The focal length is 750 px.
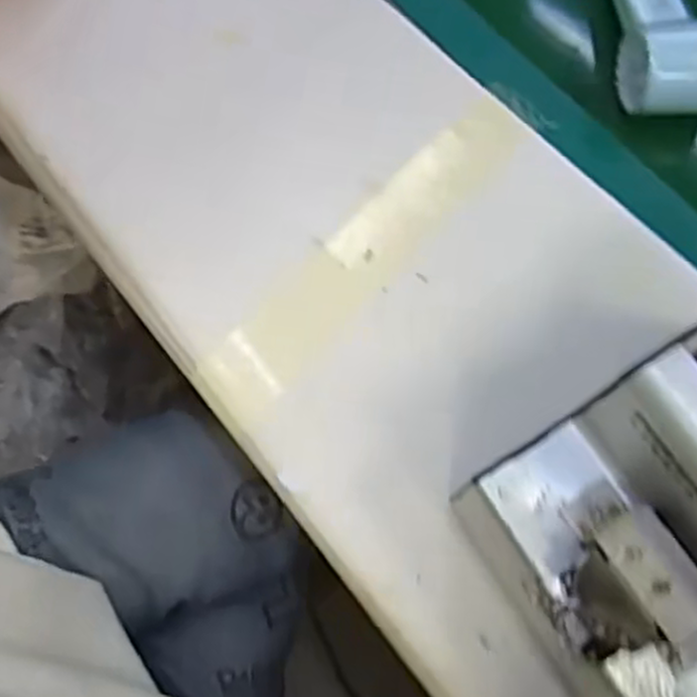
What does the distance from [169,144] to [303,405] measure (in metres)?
0.202

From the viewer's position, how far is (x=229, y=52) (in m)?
0.513

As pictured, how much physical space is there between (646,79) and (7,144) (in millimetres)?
407

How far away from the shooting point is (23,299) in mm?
1162

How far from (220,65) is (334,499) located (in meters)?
0.309

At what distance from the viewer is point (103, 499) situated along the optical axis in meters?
0.497

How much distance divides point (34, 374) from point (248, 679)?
76.2 centimetres

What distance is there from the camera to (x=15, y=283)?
1.149 metres

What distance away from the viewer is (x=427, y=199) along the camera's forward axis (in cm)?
45.6

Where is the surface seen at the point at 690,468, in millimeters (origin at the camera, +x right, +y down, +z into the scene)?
(122, 42, 275)

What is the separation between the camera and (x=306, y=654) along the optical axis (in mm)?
1093

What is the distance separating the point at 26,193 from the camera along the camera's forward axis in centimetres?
113.8

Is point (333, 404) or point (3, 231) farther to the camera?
point (3, 231)

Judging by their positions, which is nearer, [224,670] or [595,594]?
[595,594]

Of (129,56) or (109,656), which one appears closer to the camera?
(109,656)

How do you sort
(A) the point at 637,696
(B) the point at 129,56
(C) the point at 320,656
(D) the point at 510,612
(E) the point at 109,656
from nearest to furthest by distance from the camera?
(A) the point at 637,696 < (D) the point at 510,612 < (E) the point at 109,656 < (B) the point at 129,56 < (C) the point at 320,656

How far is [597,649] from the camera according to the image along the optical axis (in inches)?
12.25

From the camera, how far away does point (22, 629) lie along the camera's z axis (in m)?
0.402

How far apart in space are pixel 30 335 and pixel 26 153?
2.503 ft

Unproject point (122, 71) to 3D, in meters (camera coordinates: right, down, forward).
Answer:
(-0.157, -0.193, 0.501)

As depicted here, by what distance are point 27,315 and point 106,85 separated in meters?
0.771

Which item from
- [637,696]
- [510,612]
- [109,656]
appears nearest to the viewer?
[637,696]

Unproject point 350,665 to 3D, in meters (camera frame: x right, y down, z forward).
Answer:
(0.001, 0.431, 1.061)
